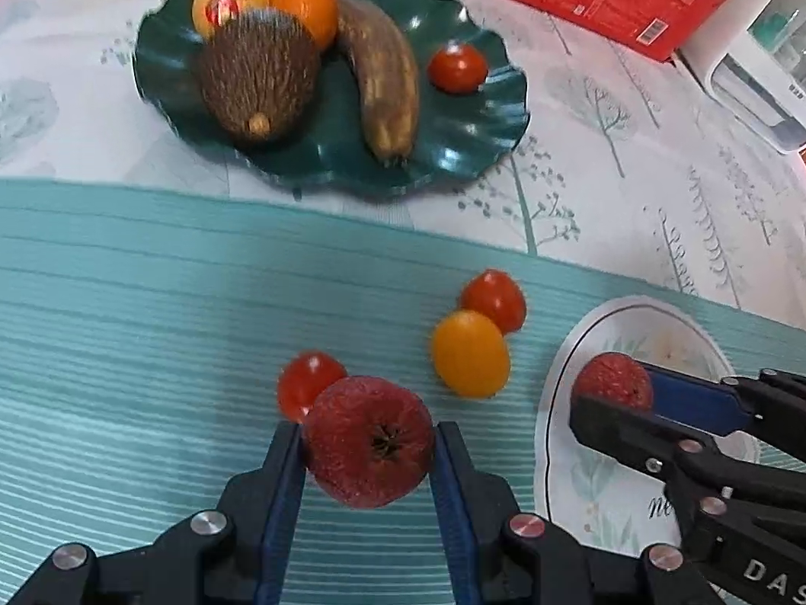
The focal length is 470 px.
If the dark avocado and the small red bumpy fruit near (369,433) were both measured, the longer would be the dark avocado.
The small red bumpy fruit near (369,433) is offset from the dark avocado near (258,65), in the camera's directions, by 4.6 centimetres to the right, 13.7 centimetres down and 7.6 centimetres back.
The red tomato near (309,374) is the target; the vertical direction the dark avocado needs to travel in the image is down.
the small red bumpy fruit near (369,433) is the destination; in depth from the camera, the red tomato near (309,374) goes closer
